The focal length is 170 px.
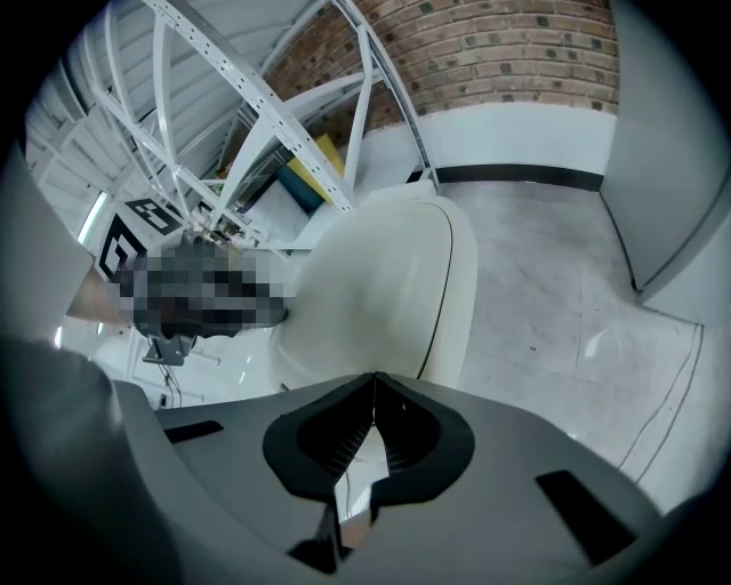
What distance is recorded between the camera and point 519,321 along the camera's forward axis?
1.287 ft

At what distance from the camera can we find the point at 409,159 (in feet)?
2.417

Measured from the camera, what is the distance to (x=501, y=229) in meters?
0.538

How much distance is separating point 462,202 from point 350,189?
58.0cm

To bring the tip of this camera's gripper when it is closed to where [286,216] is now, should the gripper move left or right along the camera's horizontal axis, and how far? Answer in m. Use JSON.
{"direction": "left", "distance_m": 0.407}

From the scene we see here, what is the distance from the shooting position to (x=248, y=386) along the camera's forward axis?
0.828m

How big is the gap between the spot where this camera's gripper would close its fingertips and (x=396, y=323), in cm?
4.5

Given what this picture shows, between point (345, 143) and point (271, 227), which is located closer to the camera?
point (271, 227)

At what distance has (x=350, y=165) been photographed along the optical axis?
0.383 meters

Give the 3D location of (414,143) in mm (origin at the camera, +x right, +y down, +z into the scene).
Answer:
(203, -700, 663)

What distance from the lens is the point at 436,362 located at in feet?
0.371

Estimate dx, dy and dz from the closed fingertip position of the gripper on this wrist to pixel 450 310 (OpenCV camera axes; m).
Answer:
(0.067, -0.037, 0.016)

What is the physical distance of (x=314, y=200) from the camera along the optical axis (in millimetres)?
837

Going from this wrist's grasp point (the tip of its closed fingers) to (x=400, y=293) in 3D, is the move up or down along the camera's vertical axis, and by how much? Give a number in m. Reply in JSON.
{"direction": "up", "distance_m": 0.050}

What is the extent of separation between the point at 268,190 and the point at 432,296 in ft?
2.790

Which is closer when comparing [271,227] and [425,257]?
[425,257]

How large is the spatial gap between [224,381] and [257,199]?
1.295m

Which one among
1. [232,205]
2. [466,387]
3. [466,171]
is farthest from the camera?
[232,205]

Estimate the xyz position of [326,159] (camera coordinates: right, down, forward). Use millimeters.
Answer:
(-99, -284, 316)

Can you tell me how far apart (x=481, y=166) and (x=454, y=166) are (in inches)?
5.32

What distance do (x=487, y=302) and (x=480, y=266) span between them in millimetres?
131

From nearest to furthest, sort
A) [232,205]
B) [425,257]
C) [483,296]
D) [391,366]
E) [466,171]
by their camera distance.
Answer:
[391,366], [425,257], [483,296], [466,171], [232,205]

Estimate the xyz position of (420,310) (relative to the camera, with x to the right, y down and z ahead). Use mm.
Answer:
(38, 16, 127)

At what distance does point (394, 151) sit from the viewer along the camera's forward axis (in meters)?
0.766

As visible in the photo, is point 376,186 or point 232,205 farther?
point 232,205

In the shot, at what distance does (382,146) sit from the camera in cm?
76.6

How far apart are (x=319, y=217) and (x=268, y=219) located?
24.7cm
